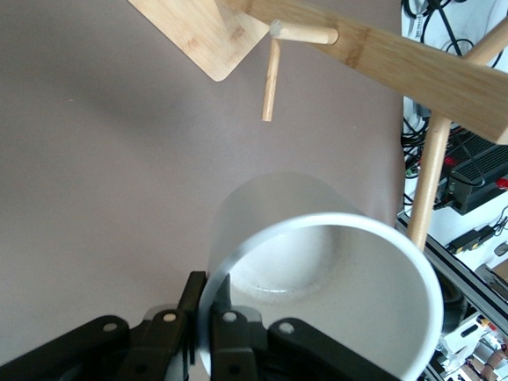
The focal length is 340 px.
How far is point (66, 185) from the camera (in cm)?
45.9
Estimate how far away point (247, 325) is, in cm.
11.5
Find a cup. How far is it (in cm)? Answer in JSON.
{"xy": [301, 255], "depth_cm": 21.8}
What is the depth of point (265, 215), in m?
0.138
